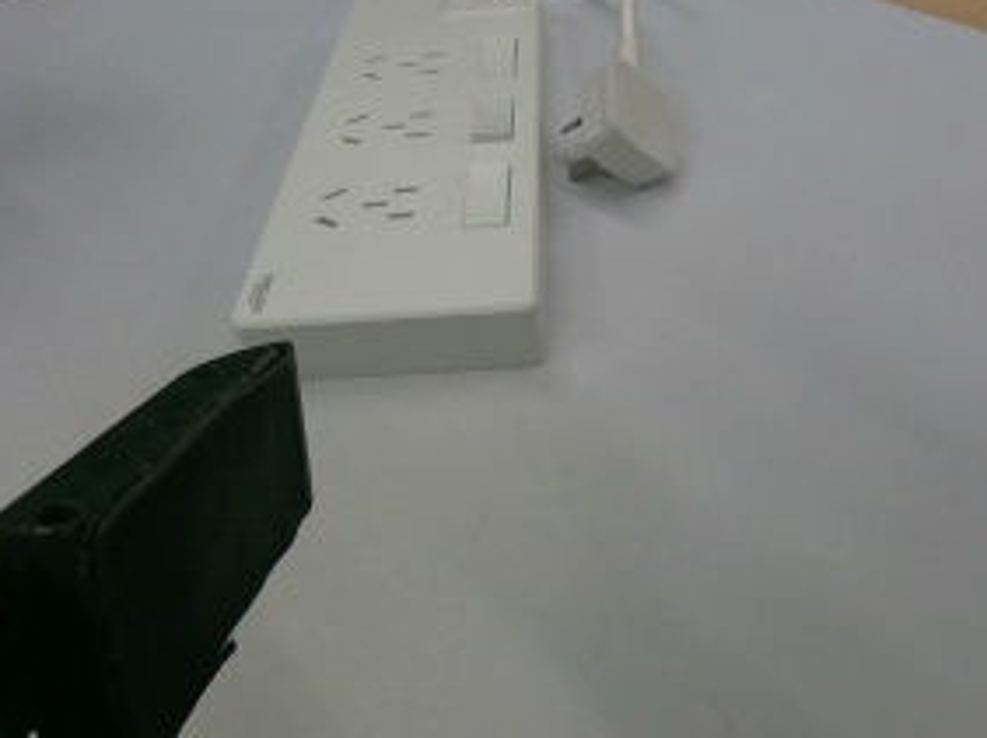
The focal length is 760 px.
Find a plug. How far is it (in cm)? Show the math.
Position in the image: (624, 124)
Endpoints: (621, 61), (621, 180)
Span in the image = 180 - 61 = 119 px
Physical span ~ 4.1 cm
Distance from the camera = focal length * physical span / span in the image = 760 * 4.1 / 119 = 26.2 cm
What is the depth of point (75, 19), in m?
0.406
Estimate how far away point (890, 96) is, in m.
0.311
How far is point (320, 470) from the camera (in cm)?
20.2
